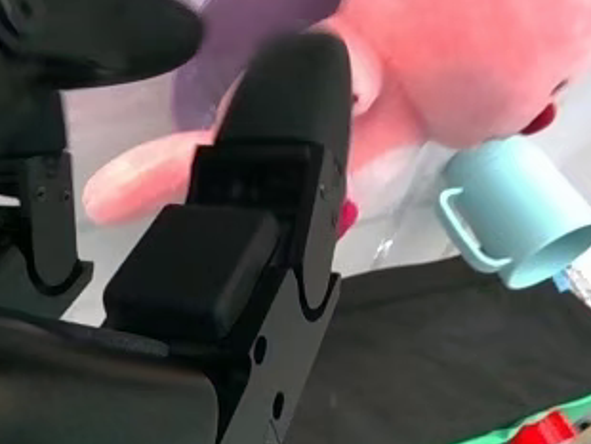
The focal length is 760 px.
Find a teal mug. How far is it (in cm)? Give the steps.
Pixel: (519, 222)
Endpoints: (462, 253), (557, 170)
Size in pixels = √((557 − 462)² + (253 − 170)²) = 126 px
True size ≈ 8.8 cm
Distance = focal length × true size / size in pixels = 760 × 8.8 / 126 = 53.1 cm
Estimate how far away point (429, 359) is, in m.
1.030
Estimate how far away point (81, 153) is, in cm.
37.8
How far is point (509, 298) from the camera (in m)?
1.139
